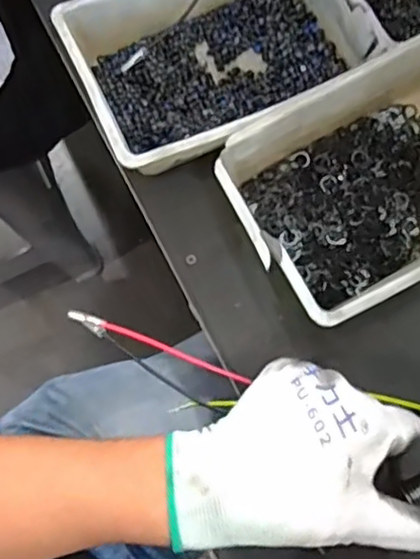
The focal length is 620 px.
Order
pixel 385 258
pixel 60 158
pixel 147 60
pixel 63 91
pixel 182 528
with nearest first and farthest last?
pixel 182 528 → pixel 385 258 → pixel 147 60 → pixel 63 91 → pixel 60 158

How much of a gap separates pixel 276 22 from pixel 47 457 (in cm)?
36.8

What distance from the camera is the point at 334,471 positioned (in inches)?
12.34

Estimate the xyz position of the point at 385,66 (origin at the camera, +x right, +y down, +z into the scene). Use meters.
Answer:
(0.121, -0.147, 0.425)

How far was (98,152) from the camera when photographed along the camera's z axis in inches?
46.70

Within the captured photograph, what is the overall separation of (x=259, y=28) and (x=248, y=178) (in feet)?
0.440

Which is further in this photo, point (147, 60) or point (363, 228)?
point (147, 60)

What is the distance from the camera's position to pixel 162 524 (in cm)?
32.9

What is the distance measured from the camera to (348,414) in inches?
12.46

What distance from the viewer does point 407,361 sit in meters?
0.407

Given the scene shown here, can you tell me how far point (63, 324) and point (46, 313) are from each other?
40 millimetres

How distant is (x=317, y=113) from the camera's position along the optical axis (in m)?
0.429

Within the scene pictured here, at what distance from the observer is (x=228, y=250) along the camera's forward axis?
1.434 feet

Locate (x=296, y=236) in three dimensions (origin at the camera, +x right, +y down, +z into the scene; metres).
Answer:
(0.061, -0.030, 0.435)

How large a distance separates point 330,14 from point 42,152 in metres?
0.408

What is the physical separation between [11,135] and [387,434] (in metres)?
0.569

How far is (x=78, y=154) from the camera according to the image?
3.905 ft

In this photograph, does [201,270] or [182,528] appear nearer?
[182,528]

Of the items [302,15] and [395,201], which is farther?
[302,15]

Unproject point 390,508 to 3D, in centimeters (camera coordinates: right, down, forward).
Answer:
(9.5, 12.1, 32.8)

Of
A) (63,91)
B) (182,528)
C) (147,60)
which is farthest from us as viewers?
(63,91)

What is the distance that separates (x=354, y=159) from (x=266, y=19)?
0.143m

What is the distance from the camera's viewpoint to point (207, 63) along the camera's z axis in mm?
484
